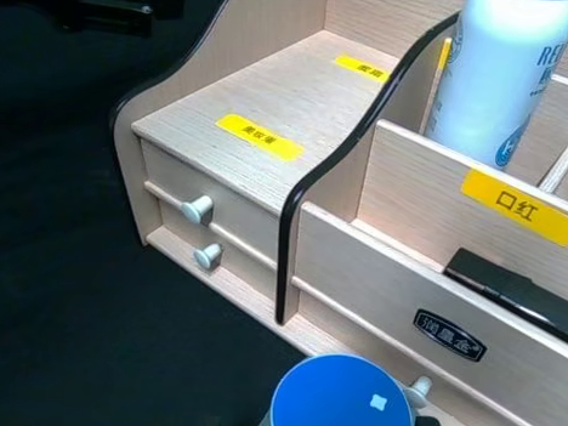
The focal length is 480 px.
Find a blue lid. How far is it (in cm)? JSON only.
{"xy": [340, 413], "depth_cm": 18.1}
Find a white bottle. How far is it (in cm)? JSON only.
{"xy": [512, 32], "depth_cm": 17.7}
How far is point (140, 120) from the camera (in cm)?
24.9
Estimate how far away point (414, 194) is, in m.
0.231
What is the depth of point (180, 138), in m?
0.240
